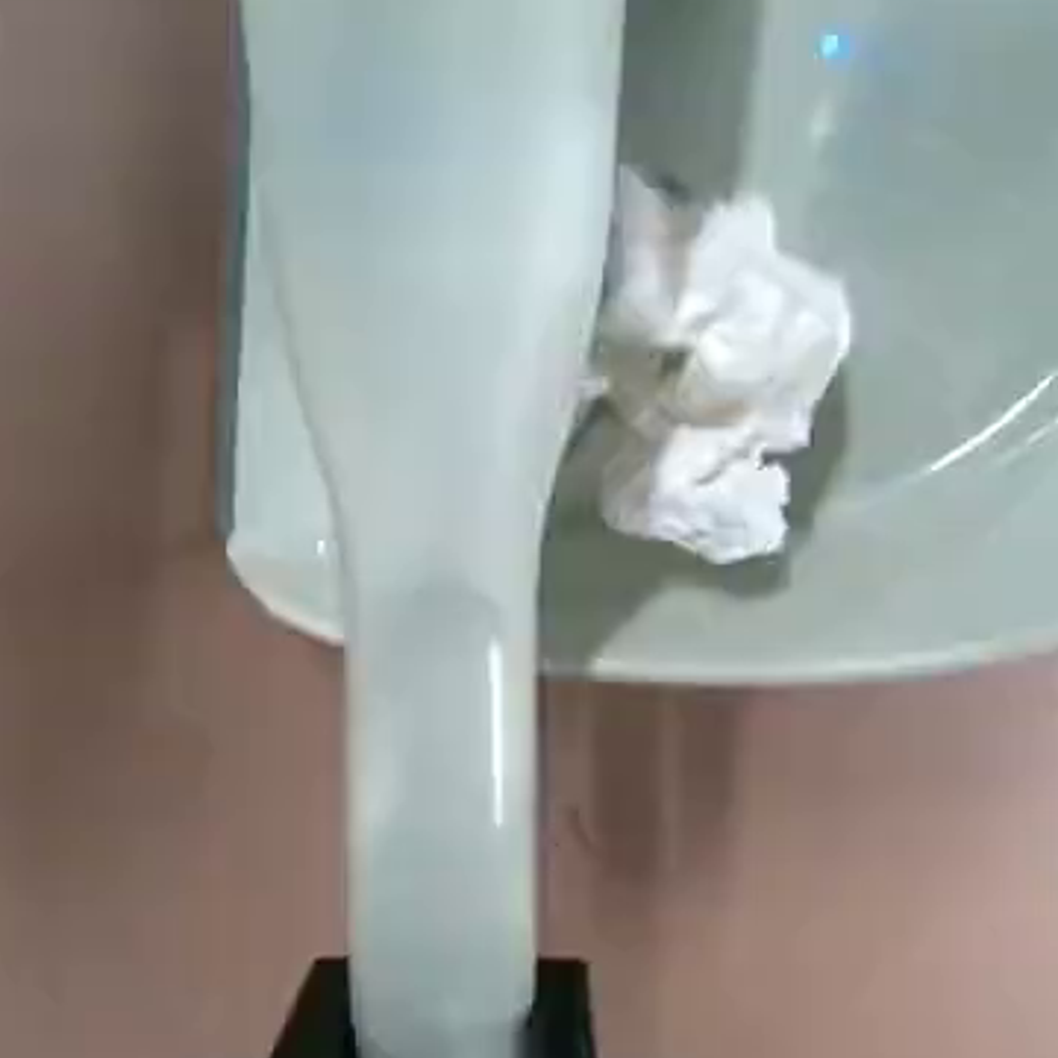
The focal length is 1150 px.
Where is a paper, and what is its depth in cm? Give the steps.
Location: (715, 371)
Edge pixels: (690, 554), (743, 196)
Span in the image = sqrt((743 - 690)^2 + (554 - 196)^2) = 362 px
True span: about 5.3 cm
Depth = focal length * true span / span in the image = 1150 * 5.3 / 362 = 16.8 cm
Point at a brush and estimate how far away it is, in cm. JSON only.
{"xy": [436, 492], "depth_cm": 12.6}
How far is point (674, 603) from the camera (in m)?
0.189
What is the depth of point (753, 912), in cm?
24.7
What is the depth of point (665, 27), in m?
0.169
